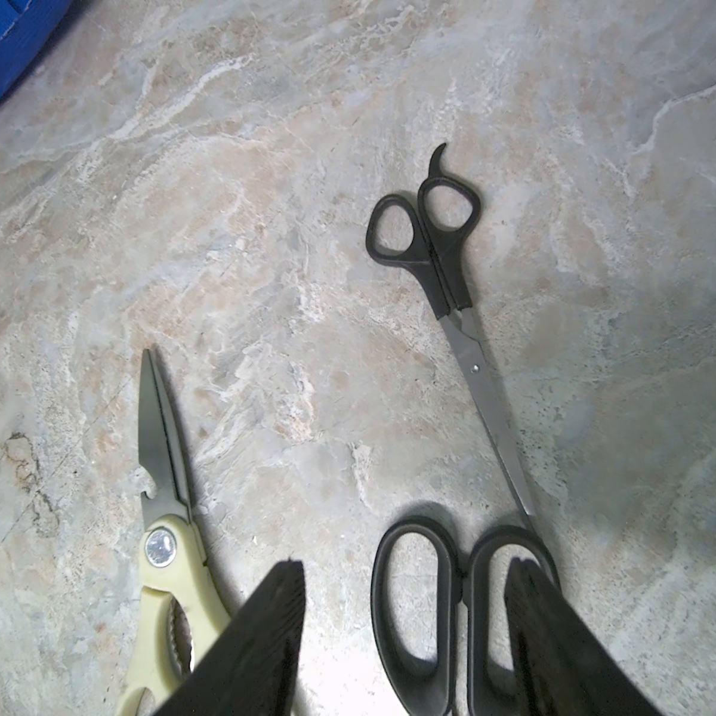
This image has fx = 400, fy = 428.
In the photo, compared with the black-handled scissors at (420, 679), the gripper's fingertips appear higher.
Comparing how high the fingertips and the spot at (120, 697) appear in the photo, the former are higher.
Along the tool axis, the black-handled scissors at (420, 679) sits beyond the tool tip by 2.3 centimetres.
